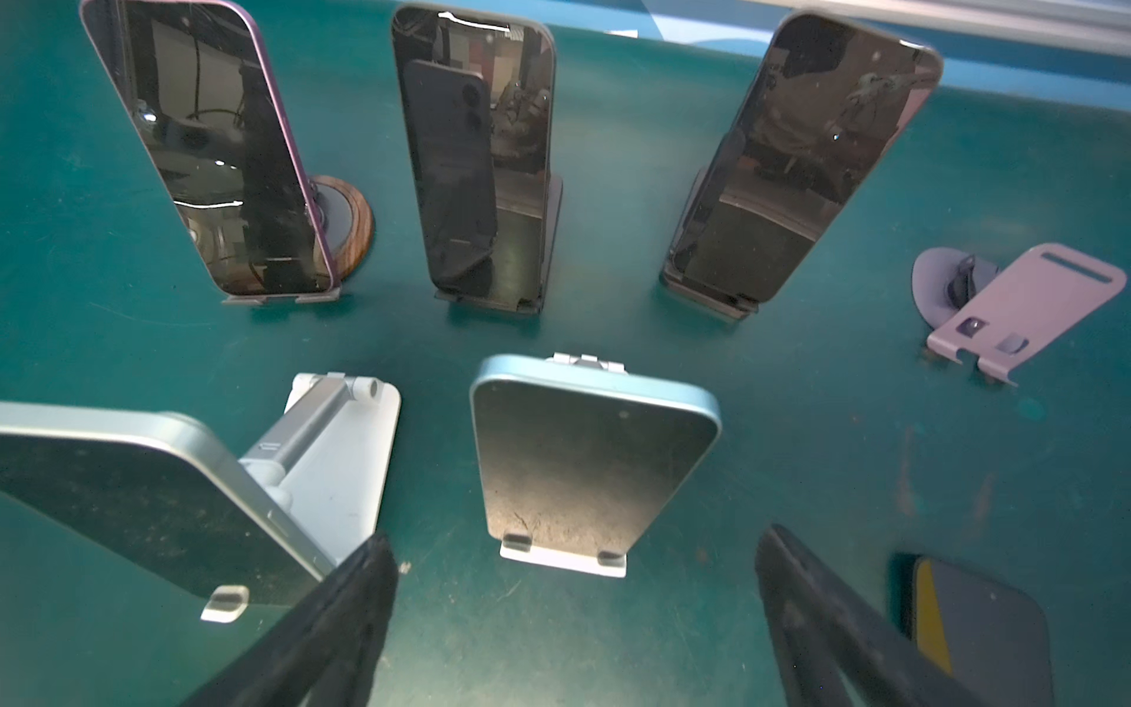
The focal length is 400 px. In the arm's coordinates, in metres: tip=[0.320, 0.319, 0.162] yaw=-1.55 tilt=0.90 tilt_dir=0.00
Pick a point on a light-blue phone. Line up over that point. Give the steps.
Light-blue phone: pixel (588, 453)
Where the gripper would land: (556, 554)
Offset right in the image ≈ 0.009 m
Offset up in the image ≈ 0.030 m
Image right, in the arm's axes = (cos(yaw), sin(yaw)) = (cos(-1.55), sin(-1.55)) = (0.021, -1.000)
Image up, in the arm's axes = (-sin(yaw), cos(yaw)) = (1.000, 0.021)
Move = offset right · image right + offset up · image up = 0.009 · (0.021, -1.000) + 0.030 · (1.000, 0.021) = (0.030, -0.008) m
New position = tip + move = (0.320, 0.319) + (0.030, -0.008) = (0.350, 0.311) m
Length of the move = √(0.030² + (-0.008)²) = 0.031 m
Already lined up (within 0.02 m)? 0.031 ≥ 0.02, so no
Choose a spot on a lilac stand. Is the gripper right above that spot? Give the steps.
Lilac stand: pixel (1027, 306)
Where the gripper would land: (556, 554)
Offset right in the image ≈ 0.303 m
Offset up in the image ≈ 0.137 m
Image right, in the arm's axes = (cos(yaw), sin(yaw)) = (cos(-1.55), sin(-1.55)) = (0.021, -1.000)
Image up, in the arm's axes = (-sin(yaw), cos(yaw)) = (1.000, 0.021)
Move = offset right · image right + offset up · image up = 0.303 · (0.021, -1.000) + 0.137 · (1.000, 0.021) = (0.143, -0.300) m
New position = tip + move = (0.320, 0.319) + (0.143, -0.300) = (0.463, 0.019) m
Length of the move = √(0.143² + (-0.300)²) = 0.332 m
Lined up (within 0.02 m)? 0.332 ≥ 0.02, so no
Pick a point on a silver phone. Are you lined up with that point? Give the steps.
Silver phone: pixel (141, 507)
Where the gripper would land: (556, 554)
Offset right in the image ≈ -0.129 m
Offset up in the image ≈ 0.013 m
Image right, in the arm's axes = (cos(yaw), sin(yaw)) = (cos(-1.55), sin(-1.55)) = (0.021, -1.000)
Image up, in the arm's axes = (-sin(yaw), cos(yaw)) = (1.000, 0.021)
Move = offset right · image right + offset up · image up = -0.129 · (0.021, -1.000) + 0.013 · (1.000, 0.021) = (0.010, 0.129) m
New position = tip + move = (0.320, 0.319) + (0.010, 0.129) = (0.330, 0.448) m
Length of the move = √(0.010² + 0.129²) = 0.129 m
Lined up (within 0.02 m)? 0.129 ≥ 0.02, so no
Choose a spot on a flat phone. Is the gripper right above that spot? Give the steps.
Flat phone: pixel (986, 624)
Where the gripper would land: (556, 554)
Offset right in the image ≈ 0.247 m
Offset up in the image ≈ -0.032 m
Image right, in the arm's axes = (cos(yaw), sin(yaw)) = (cos(-1.55), sin(-1.55)) = (0.021, -1.000)
Image up, in the arm's axes = (-sin(yaw), cos(yaw)) = (1.000, 0.021)
Move = offset right · image right + offset up · image up = 0.247 · (0.021, -1.000) + (-0.032) · (1.000, 0.021) = (-0.027, -0.248) m
New position = tip + move = (0.320, 0.319) + (-0.027, -0.248) = (0.293, 0.071) m
Length of the move = √((-0.027)² + (-0.248)²) = 0.249 m
Lined up (within 0.02 m)? 0.249 ≥ 0.02, so no
